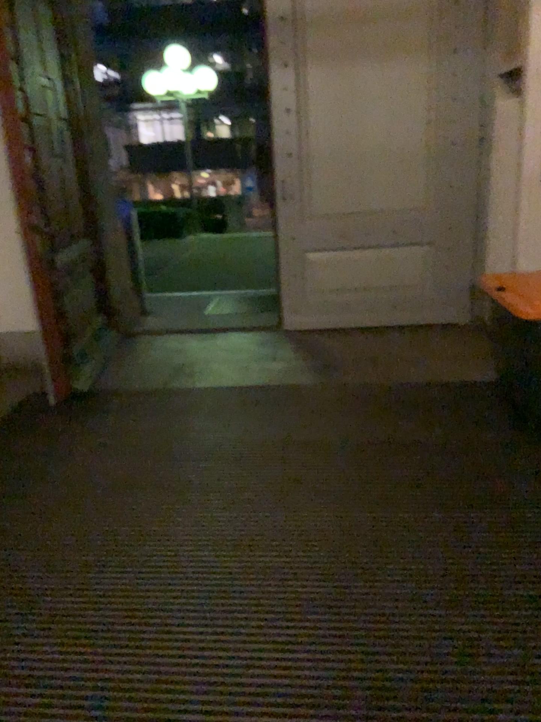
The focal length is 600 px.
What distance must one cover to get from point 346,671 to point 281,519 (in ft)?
2.67

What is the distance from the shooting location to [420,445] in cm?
305

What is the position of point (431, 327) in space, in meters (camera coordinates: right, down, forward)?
(1.30, -0.21, 4.84)

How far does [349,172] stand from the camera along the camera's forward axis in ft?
15.1

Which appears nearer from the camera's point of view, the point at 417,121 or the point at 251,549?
the point at 251,549

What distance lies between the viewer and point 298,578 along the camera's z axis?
7.07 feet

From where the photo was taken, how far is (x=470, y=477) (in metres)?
2.72

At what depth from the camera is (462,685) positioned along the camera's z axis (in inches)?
66.7

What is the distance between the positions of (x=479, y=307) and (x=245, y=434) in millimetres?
2476

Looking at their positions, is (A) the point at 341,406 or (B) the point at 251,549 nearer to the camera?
(B) the point at 251,549

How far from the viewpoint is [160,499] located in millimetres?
2725

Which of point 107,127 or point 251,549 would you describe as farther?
point 107,127

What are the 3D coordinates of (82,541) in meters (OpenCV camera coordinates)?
(-0.76, 0.77, 2.46)

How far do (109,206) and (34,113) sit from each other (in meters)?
1.36

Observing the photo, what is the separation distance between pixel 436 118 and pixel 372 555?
11.0 ft

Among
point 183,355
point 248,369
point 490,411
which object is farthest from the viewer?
point 183,355

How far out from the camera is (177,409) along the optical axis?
3682 millimetres

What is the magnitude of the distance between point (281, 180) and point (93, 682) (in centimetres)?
377

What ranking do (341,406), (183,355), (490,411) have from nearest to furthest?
(490,411), (341,406), (183,355)

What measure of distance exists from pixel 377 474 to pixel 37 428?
2018mm

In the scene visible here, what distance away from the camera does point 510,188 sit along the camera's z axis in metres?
4.41

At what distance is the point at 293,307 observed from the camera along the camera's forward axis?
497 centimetres

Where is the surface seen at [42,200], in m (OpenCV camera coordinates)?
(-1.31, -0.88, 3.48)
